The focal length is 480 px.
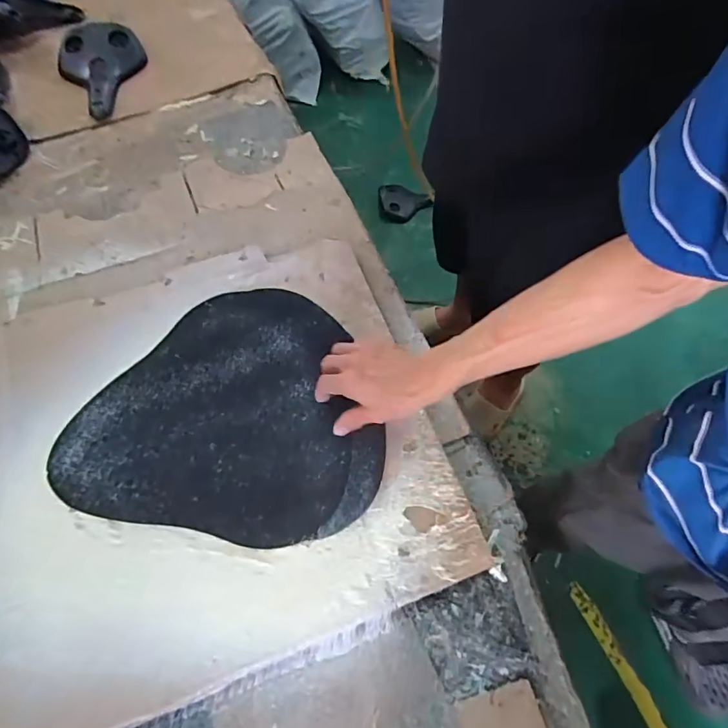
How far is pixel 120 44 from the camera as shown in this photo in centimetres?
106.7

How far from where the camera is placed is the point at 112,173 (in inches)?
35.09

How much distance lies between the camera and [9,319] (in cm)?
69.5

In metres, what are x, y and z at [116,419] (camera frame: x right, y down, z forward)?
(-0.308, 0.069, 0.602)

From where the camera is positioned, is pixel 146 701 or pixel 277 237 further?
pixel 277 237

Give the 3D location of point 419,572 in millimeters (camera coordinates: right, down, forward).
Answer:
(60, 227, 529)

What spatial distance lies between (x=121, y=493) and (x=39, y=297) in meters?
0.35

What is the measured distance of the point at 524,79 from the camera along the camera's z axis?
0.49 metres

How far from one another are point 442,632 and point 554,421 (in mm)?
981

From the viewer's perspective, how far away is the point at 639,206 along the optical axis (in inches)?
12.73

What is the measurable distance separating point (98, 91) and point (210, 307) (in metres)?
0.67

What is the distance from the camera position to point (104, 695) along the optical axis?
473 millimetres

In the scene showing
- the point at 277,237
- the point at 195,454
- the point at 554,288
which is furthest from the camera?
the point at 277,237

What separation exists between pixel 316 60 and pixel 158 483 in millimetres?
2125

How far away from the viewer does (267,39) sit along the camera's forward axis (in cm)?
205.3

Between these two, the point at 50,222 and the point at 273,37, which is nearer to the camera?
the point at 50,222

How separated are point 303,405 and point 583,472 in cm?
41.3

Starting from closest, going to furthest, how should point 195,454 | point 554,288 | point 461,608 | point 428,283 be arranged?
point 554,288
point 461,608
point 195,454
point 428,283

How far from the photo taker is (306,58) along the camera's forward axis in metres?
2.11

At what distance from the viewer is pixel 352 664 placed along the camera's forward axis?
49.8cm

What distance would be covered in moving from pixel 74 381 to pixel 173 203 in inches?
13.29

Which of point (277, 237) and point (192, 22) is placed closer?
point (277, 237)

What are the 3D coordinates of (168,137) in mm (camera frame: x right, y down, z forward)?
(-378, -439, 936)
